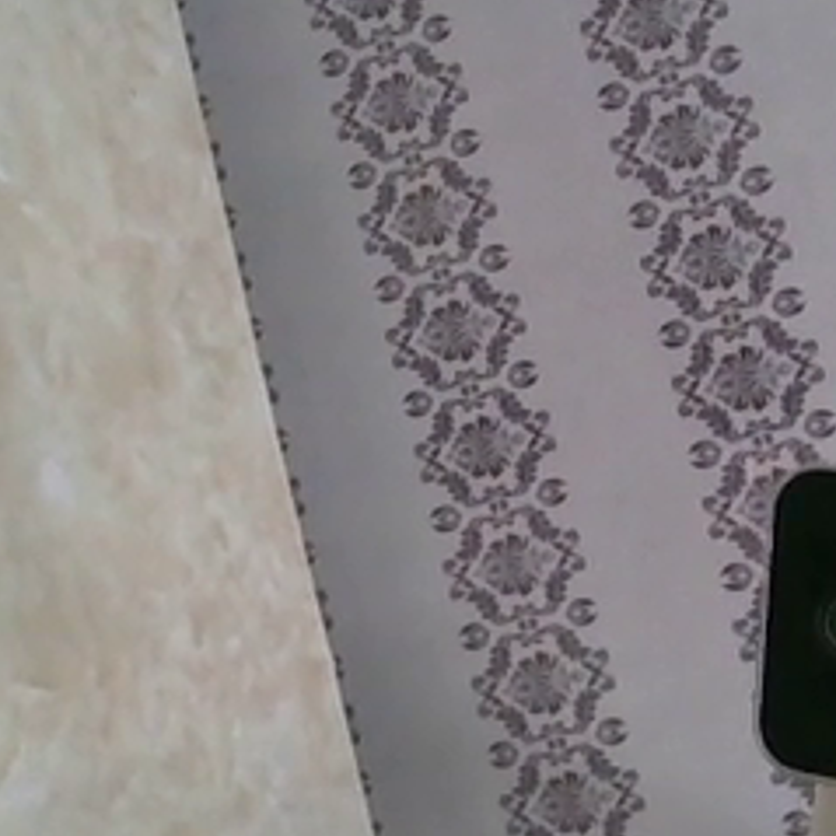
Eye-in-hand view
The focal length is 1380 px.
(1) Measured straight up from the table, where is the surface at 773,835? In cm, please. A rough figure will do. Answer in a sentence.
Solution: Relative to the table, the height of the surface at 773,835 is 16 cm.
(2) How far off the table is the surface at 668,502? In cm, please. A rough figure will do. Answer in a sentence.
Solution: Relative to the table, the height of the surface at 668,502 is 15 cm.
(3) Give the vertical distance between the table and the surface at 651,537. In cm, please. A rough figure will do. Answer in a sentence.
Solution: Relative to the table, the height of the surface at 651,537 is 14 cm.
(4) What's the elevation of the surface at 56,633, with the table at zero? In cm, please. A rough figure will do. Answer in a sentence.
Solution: Measured up from the table, the surface at 56,633 is at 0 cm.
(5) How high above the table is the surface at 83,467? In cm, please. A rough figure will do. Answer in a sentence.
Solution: Relative to the table, the height of the surface at 83,467 is 0 cm.
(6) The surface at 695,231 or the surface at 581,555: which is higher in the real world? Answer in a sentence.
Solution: The one that's higher is the surface at 695,231.
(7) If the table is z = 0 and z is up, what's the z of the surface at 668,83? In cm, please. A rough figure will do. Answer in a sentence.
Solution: Relative to the table, the height of the surface at 668,83 is 20 cm.
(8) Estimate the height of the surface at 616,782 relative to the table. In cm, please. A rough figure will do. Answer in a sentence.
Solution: The surface at 616,782 is 10 cm above the table.
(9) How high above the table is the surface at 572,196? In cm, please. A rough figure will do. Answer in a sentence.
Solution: Measured up from the table, the surface at 572,196 is at 14 cm.
